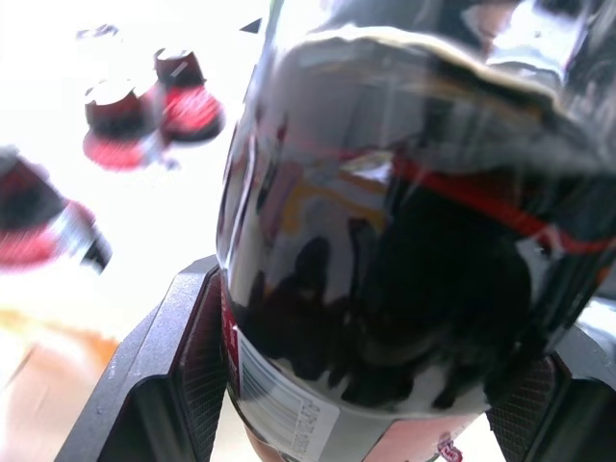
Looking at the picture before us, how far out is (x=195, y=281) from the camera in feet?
0.239

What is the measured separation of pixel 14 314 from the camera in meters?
0.171

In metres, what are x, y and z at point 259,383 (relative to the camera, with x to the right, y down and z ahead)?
(-0.008, 0.024, 0.061)

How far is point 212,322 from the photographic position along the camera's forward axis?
0.070m

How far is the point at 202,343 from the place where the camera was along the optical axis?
0.067 meters

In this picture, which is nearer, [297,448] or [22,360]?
[297,448]

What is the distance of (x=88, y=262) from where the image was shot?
200mm

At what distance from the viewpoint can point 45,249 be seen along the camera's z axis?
0.605ft

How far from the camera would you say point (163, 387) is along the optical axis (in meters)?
0.059

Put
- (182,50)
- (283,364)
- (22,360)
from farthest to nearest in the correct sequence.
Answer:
(182,50) > (22,360) > (283,364)

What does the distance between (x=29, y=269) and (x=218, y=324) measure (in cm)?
16.1

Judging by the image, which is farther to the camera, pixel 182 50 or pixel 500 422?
pixel 182 50

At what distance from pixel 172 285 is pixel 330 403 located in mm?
38

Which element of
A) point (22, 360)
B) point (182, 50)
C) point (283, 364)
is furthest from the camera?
point (182, 50)

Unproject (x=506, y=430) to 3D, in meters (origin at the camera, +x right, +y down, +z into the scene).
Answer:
(0.037, 0.037, 0.071)

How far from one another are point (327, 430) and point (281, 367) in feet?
0.047

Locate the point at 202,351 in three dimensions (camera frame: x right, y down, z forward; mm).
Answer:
(-19, 21, 67)

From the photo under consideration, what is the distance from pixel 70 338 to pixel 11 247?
52mm

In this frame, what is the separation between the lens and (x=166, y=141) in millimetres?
295

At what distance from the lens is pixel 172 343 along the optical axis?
2.46 inches

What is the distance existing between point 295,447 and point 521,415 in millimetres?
40

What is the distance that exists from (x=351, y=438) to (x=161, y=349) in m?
0.034

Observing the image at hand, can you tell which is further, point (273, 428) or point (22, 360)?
point (22, 360)
